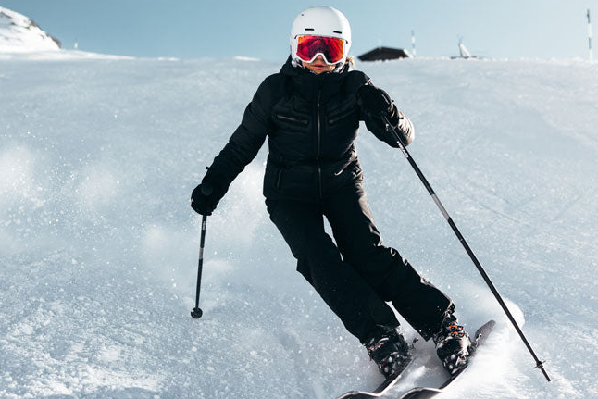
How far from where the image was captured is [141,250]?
14.1 ft

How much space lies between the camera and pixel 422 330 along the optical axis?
292 centimetres

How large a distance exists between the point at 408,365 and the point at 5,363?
1846 mm

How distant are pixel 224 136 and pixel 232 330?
3686 millimetres

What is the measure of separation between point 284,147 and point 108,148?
3.36 m

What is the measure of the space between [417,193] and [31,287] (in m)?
3.23

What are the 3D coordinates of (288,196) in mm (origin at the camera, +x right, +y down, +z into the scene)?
(-54, -19, 3237)

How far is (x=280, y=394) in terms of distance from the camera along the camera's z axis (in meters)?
2.61

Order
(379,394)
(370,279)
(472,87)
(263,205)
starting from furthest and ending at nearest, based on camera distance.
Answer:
(472,87) > (263,205) > (370,279) > (379,394)

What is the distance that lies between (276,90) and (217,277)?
144 centimetres

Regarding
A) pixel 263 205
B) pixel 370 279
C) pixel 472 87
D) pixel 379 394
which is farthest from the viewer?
pixel 472 87

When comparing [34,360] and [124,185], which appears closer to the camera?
[34,360]

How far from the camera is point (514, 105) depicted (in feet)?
25.6

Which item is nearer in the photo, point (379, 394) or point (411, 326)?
point (379, 394)

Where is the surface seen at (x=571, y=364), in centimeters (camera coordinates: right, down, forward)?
(132, 79, 278)

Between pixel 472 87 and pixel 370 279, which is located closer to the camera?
pixel 370 279

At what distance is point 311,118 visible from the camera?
3.13 m

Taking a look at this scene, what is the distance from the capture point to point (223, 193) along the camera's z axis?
3.46 meters

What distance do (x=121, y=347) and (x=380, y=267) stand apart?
4.45ft

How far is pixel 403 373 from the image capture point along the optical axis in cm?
276

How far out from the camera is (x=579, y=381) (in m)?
2.61

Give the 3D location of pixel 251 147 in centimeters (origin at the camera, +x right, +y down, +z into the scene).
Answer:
(-27, -31, 339)

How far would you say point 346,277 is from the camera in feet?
9.46
